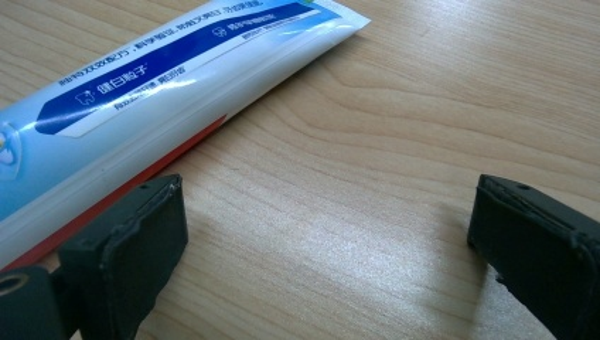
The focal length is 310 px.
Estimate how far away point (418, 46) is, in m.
0.14
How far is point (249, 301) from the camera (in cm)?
9.2
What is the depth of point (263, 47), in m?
0.11
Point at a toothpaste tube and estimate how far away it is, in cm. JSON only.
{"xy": [102, 128], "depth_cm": 8.6}
